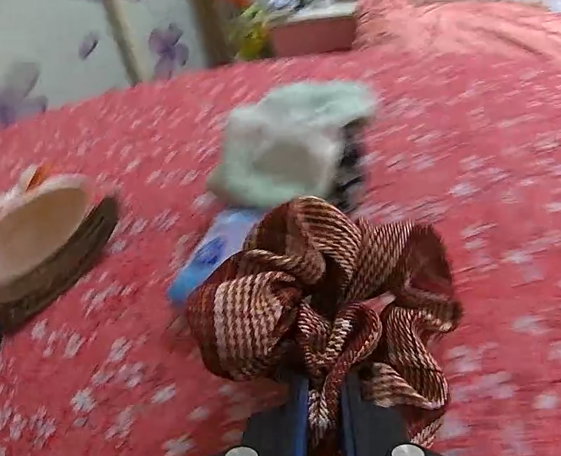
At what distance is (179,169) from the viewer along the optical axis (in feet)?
0.917

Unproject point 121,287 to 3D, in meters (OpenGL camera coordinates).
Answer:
(-0.083, -0.029, -0.202)

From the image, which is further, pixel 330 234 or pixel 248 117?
pixel 248 117

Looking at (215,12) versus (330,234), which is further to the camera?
(215,12)

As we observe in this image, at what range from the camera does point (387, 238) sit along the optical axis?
0.120m

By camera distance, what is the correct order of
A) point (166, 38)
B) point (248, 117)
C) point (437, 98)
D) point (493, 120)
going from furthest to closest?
point (166, 38), point (437, 98), point (493, 120), point (248, 117)

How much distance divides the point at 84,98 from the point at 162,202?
1.301 metres

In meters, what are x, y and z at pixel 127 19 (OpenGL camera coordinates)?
(-0.624, 0.841, -1.429)

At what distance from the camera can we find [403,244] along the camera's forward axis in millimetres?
118

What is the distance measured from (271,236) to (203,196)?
13.5cm

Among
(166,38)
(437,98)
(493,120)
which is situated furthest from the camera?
(166,38)

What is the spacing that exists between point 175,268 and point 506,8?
6.053 ft

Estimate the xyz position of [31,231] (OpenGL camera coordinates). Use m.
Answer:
(-0.150, 0.002, -0.218)

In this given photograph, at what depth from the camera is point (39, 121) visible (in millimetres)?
505

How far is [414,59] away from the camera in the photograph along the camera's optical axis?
36.7cm

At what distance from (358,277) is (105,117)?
0.392m

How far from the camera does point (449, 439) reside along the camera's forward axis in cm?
11.3

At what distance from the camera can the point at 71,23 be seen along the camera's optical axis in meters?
1.186

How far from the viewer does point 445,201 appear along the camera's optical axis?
0.201 metres

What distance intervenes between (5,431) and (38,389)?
0.029 metres

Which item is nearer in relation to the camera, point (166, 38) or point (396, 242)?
point (396, 242)

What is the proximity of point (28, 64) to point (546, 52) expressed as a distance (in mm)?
1601

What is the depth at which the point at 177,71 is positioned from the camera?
1858mm
